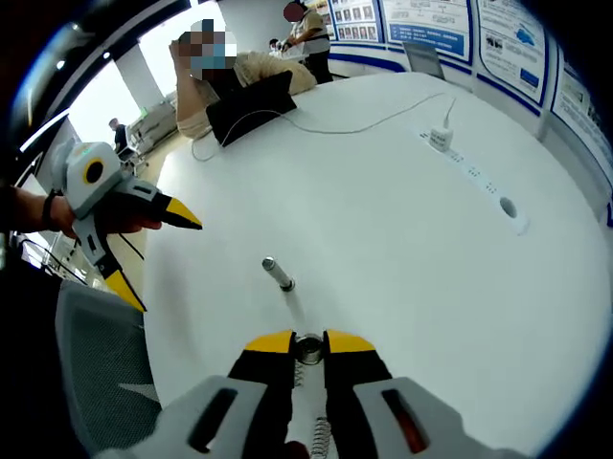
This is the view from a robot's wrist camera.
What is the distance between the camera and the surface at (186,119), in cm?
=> 45.5 cm
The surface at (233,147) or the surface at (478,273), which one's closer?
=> the surface at (478,273)
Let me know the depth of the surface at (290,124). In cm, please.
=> 41.3 cm
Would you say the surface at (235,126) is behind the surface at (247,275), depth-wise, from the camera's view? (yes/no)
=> yes
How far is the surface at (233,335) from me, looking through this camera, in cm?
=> 19.1 cm
